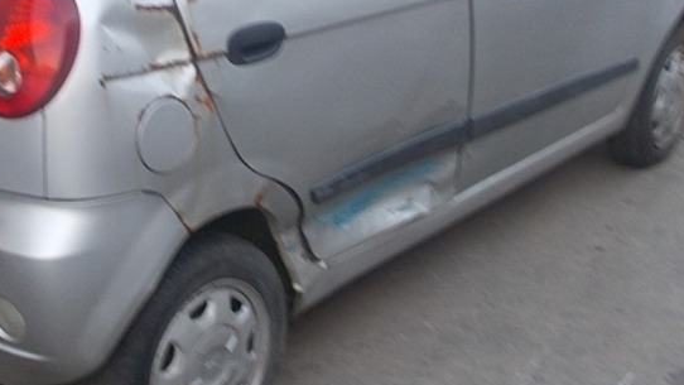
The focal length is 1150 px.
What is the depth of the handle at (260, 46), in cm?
228.1
